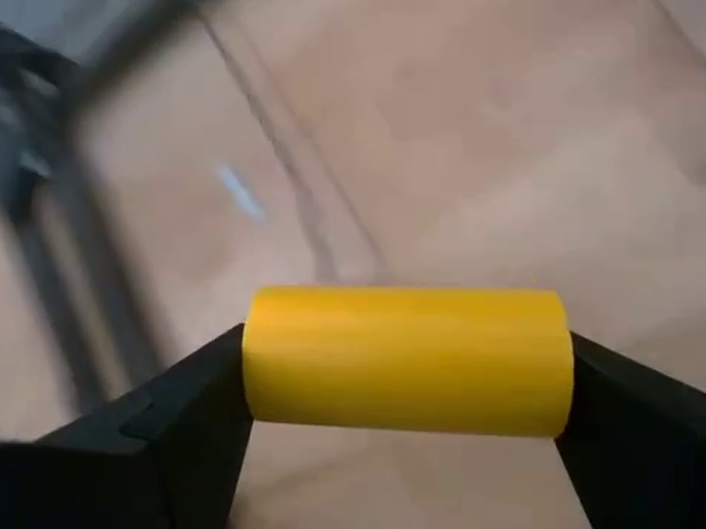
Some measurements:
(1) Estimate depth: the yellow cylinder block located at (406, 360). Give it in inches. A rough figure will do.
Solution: 3
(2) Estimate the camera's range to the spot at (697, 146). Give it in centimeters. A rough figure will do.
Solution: 21
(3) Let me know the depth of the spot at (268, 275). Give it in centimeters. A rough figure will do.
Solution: 28
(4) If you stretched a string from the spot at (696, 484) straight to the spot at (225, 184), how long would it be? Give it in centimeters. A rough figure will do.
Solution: 27
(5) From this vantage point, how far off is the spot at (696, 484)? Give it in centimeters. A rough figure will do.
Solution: 6
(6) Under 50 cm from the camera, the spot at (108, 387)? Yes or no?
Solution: yes
